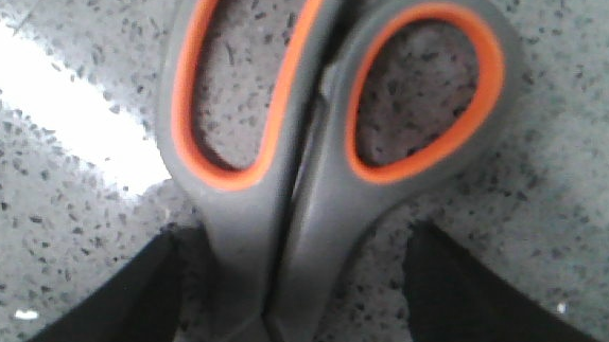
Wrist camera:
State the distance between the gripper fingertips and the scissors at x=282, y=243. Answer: The scissors at x=282, y=243 lies roughly 0.7 centimeters from the fingertips.
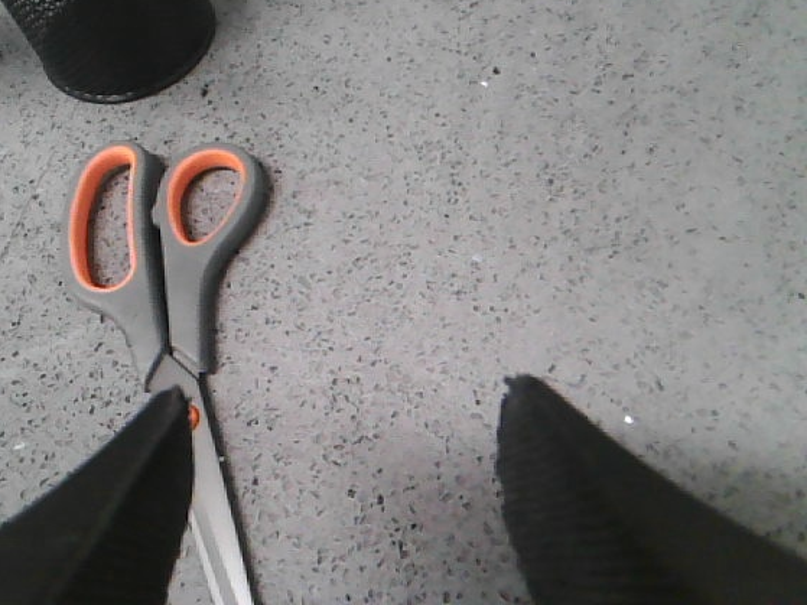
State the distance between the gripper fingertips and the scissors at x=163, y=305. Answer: The scissors at x=163, y=305 lies roughly 15.0 centimeters from the fingertips.
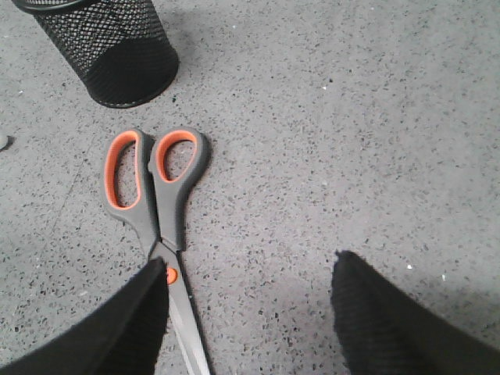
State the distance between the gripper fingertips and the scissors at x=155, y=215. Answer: The scissors at x=155, y=215 lies roughly 14.9 centimeters from the fingertips.
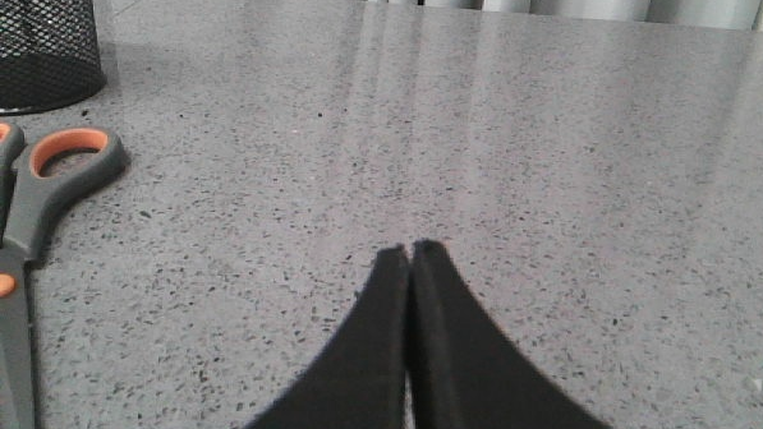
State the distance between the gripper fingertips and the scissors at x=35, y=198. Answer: The scissors at x=35, y=198 lies roughly 20.2 centimeters from the fingertips.
